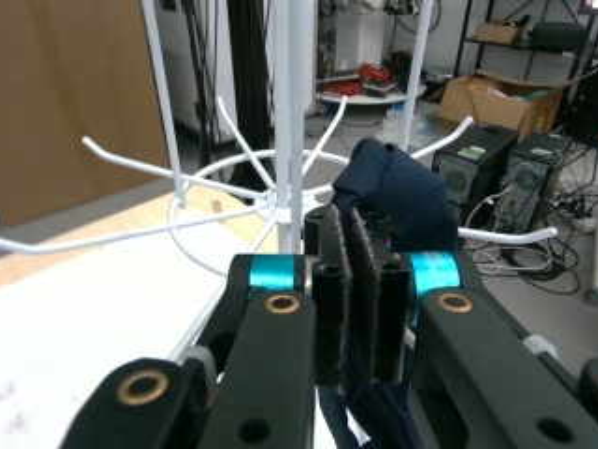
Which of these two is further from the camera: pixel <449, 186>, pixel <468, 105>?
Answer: pixel <468, 105>
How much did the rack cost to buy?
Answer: I can't tell from the photo how much the rack cost.
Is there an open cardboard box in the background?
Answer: Yes, an open cardboard box is in the background on the right.
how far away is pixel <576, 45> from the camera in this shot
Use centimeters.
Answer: 226 cm
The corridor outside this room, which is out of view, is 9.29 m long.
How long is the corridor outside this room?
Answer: The corridor outside this room is 9.29 m long.
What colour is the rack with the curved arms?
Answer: The rack with the curved arms is white.
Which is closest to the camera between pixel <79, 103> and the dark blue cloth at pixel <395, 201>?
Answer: the dark blue cloth at pixel <395, 201>
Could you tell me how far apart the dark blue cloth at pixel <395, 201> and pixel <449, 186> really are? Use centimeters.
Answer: 145 cm
